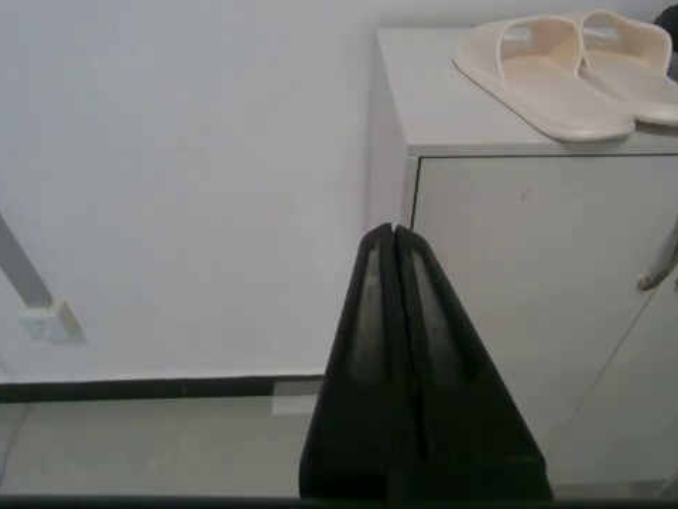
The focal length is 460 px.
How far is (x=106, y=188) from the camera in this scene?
57.6cm

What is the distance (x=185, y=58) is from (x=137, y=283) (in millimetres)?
344

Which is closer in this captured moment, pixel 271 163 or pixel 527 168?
pixel 527 168

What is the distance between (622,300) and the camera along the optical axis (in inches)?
15.02

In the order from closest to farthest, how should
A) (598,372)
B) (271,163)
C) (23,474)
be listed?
(598,372) → (271,163) → (23,474)

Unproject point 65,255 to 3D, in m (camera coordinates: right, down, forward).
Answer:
(-0.376, 0.001, 0.642)

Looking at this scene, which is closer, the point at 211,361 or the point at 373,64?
the point at 373,64

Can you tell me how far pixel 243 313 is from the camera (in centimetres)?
72.9

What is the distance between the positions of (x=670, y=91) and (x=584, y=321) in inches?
7.72

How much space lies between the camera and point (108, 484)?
0.756m

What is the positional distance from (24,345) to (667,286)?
89.0cm

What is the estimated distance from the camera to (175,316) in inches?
28.72

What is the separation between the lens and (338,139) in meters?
0.539

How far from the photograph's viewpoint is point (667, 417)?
0.528 meters

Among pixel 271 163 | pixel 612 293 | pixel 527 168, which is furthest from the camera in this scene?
pixel 271 163

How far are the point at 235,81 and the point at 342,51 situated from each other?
4.69 inches

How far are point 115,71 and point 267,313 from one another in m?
0.393

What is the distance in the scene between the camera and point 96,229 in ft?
2.023

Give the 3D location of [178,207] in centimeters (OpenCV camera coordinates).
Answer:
(-20.6, -6.1, 59.7)

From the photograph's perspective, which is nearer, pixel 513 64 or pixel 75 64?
pixel 513 64

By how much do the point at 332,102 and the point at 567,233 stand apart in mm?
295

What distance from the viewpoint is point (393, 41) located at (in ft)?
1.393

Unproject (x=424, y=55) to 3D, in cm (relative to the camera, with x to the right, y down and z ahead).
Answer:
(7.4, -17.2, 39.6)
